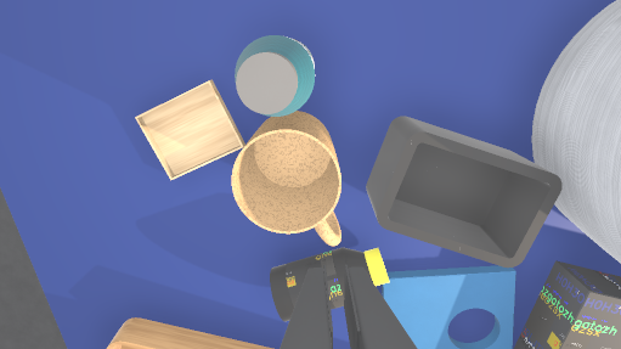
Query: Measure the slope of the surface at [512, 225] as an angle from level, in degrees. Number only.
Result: 90
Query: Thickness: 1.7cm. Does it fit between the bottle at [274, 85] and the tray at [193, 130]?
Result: yes
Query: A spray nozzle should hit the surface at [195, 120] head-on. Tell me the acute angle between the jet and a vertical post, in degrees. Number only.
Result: 0
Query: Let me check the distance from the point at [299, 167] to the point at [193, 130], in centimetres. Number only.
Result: 9.8
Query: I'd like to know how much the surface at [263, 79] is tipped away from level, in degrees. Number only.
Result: 0
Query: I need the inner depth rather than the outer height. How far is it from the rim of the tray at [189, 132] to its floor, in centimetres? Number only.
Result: 0.8
